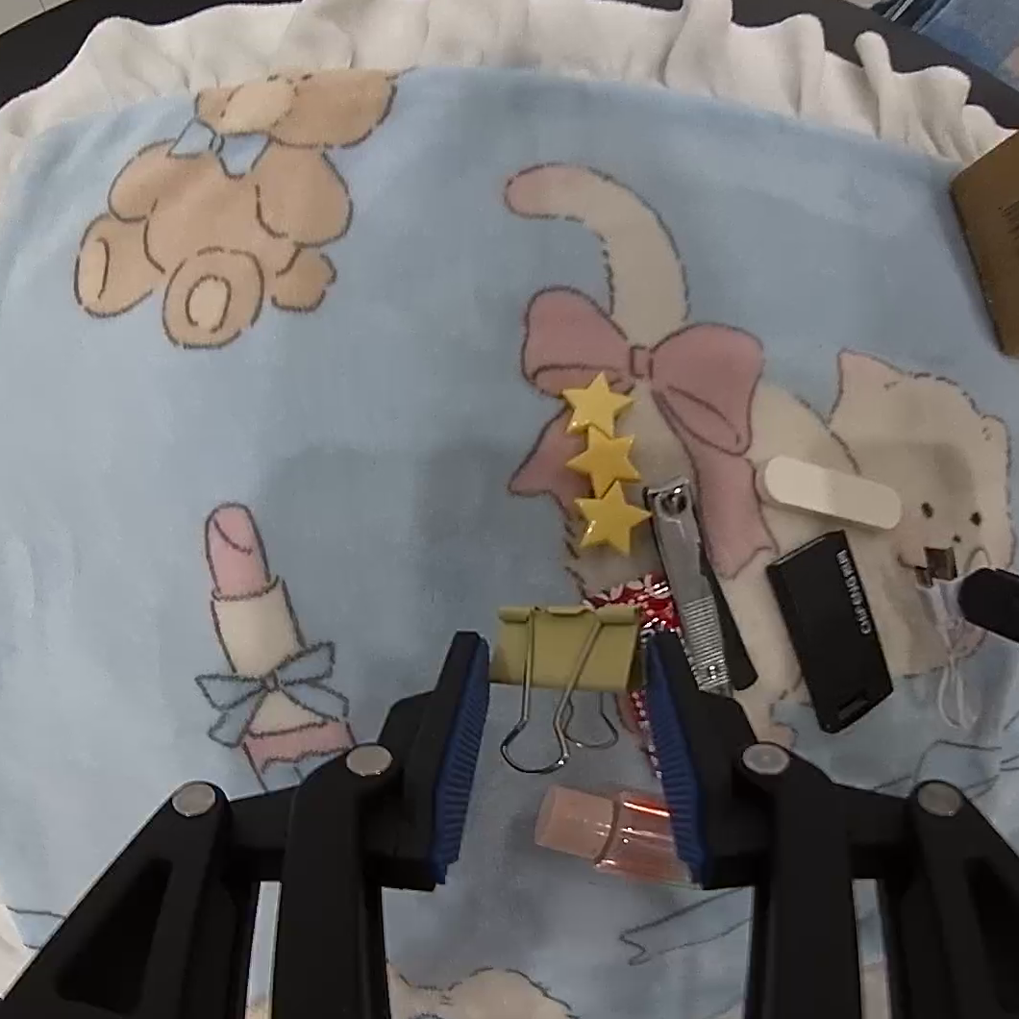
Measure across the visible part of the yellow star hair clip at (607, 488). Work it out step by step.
Physical size ≈ 5.2 cm
Opposite edges: (600, 375), (612, 551)
Size in the image = sqrt((612 - 600)^2 + (551 - 375)^2) = 176 px
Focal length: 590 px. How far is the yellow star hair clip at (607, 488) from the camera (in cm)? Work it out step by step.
Distance from the camera = focal length * physical size / size in the image = 590 * 5.2 / 176 = 17.4 cm
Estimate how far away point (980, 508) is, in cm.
20.0
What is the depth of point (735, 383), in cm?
18.3
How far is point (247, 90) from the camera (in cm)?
15.5
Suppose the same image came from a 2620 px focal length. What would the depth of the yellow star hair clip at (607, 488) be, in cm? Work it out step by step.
Distance from the camera = focal length * physical size / size in the image = 2620 * 5.2 / 176 = 77.4 cm
